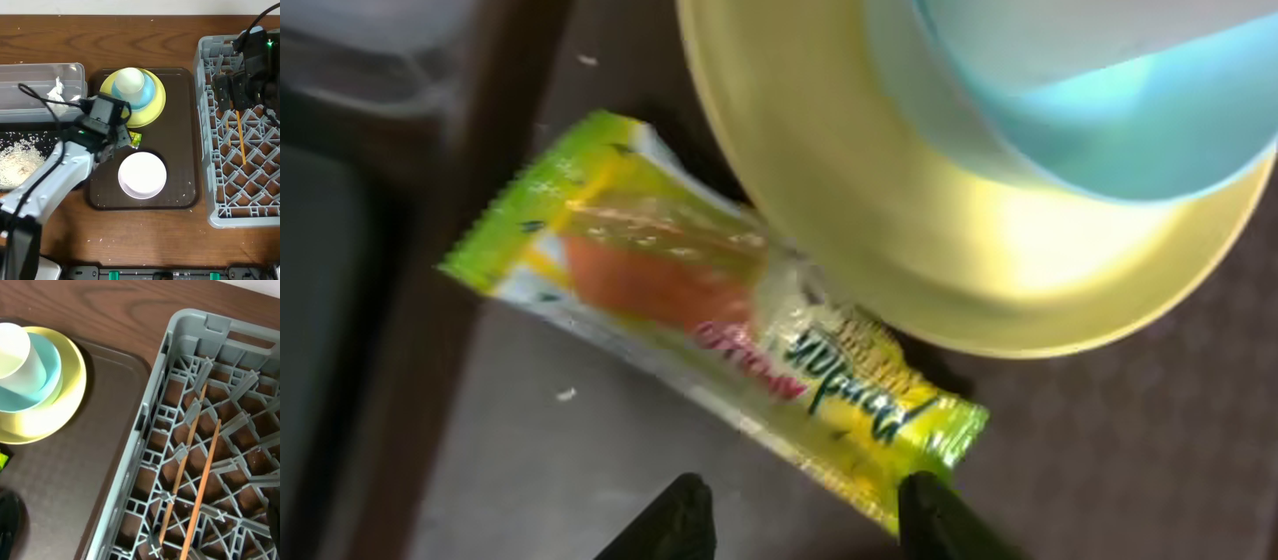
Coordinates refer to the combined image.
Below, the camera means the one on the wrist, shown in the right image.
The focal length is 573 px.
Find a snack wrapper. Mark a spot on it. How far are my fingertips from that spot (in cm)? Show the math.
Where the fingertips would meet: pixel (794, 502), depth ≈ 9.5 cm
Snack wrapper: pixel (701, 318), depth ≈ 14.1 cm
Ahead = object depth - fingertip depth = 14.1 - 9.5 = 4.6 cm
Right of the fingertips ≈ -2.4 cm
Down from the fingertips ≈ -2.9 cm
Total distance = √(ahead² + right² + down²) = √(4.6² + (-2.4)² + (-2.9)²) = 5.9 cm
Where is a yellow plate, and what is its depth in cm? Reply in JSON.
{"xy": [973, 272], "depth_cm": 16.4}
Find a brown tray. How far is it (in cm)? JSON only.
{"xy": [1168, 494], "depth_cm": 19.2}
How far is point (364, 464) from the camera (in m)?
0.126
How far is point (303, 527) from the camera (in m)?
0.126
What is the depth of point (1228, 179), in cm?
13.3
